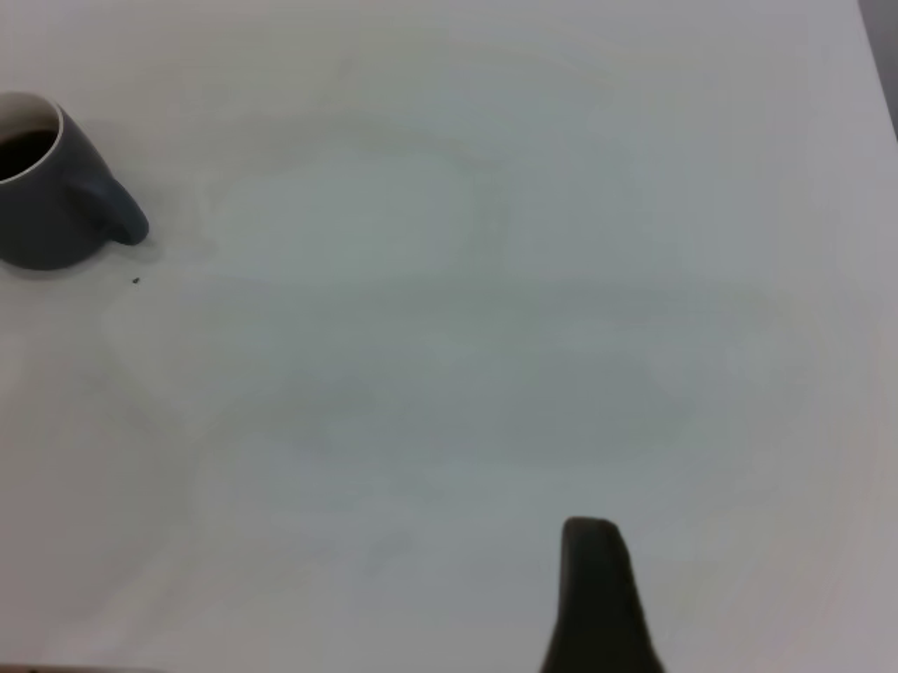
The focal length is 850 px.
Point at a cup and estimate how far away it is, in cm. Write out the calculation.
Location: (63, 204)
Opposite edges: (74, 122), (74, 264)
Span in pixels = 264 − 122 = 142 px
Physical span ≈ 9.5 cm
Distance from the camera = focal length × physical span ÷ span in pixels = 850 × 9.5 ÷ 142 = 56.9 cm
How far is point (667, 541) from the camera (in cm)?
47.4
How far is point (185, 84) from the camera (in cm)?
64.9
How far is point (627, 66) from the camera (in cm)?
65.4
